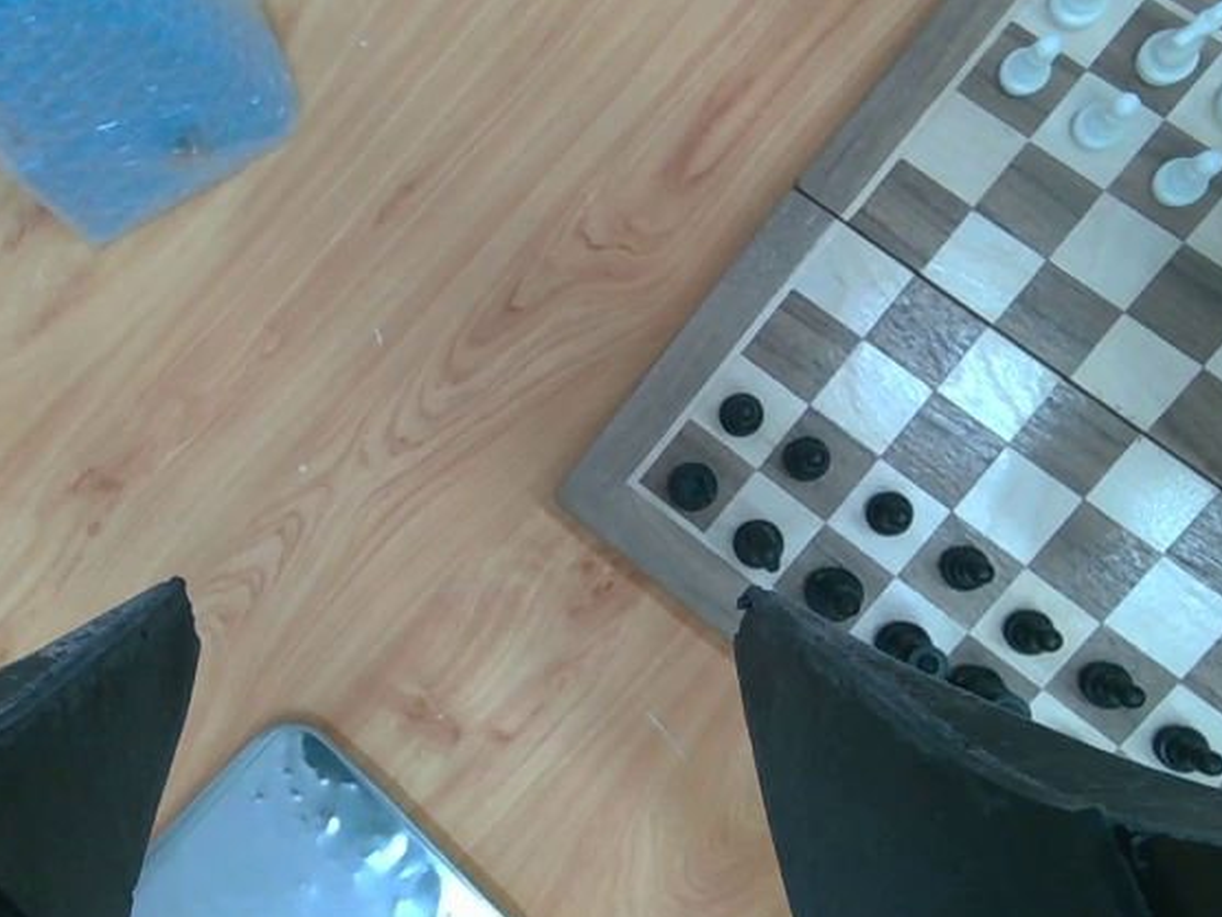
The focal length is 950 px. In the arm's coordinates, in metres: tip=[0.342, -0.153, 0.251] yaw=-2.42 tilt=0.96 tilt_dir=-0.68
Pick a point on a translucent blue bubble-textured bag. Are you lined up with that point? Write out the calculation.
Translucent blue bubble-textured bag: pixel (104, 69)
Going straight down, the gripper lands at: (603, 569)
Error right in the image: about -0.160 m
Error up in the image: about 0.169 m
Image right, in the arm's axes = (cos(yaw), sin(yaw)) = (cos(-2.42), sin(-2.42)) = (-0.751, -0.661)
Image up, in the arm's axes = (-sin(yaw), cos(yaw)) = (0.661, -0.751)
Move = error right * image right + error up * image up = -0.160 * (-0.751, -0.661) + 0.169 * (0.661, -0.751) = (0.232, -0.021) m
Goal = tip + move = (0.342, -0.153) + (0.232, -0.021) = (0.574, -0.174) m
Length of the move = sqrt(0.232^2 + (-0.021)^2) = 0.233 m
Lined up (within 0.02 m)? 0.233 >= 0.02, so no
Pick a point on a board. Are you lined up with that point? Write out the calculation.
Board: pixel (1093, 382)
Going straight down, the gripper lands at: (603, 569)
Error right in the image: about 0.170 m
Error up in the image: about 0.068 m
Image right, in the arm's axes = (cos(yaw), sin(yaw)) = (cos(-2.42), sin(-2.42)) = (-0.751, -0.661)
Image up, in the arm's axes = (-sin(yaw), cos(yaw)) = (0.661, -0.751)
Move = error right * image right + error up * image up = 0.170 * (-0.751, -0.661) + 0.068 * (0.661, -0.751) = (-0.083, -0.163) m
Goal = tip + move = (0.342, -0.153) + (-0.083, -0.163) = (0.259, -0.316) m
Length of the move = sqrt((-0.083)^2 + (-0.163)^2) = 0.183 m
Lined up (within 0.02 m)? 0.183 >= 0.02, so no
